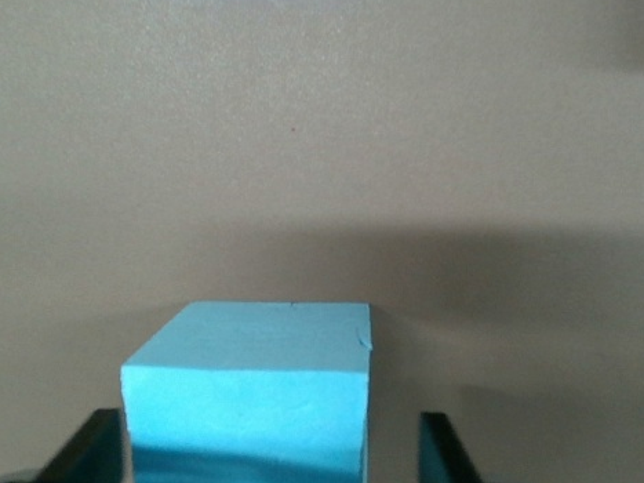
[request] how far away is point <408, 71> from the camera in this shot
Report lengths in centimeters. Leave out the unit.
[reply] 17.7
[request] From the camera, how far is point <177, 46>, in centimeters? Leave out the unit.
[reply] 18.2
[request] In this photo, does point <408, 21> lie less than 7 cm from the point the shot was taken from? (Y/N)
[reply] N
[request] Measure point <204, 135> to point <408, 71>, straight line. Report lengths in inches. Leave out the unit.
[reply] 2.9
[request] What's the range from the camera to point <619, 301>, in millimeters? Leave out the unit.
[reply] 182
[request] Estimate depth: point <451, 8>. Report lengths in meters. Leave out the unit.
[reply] 0.172
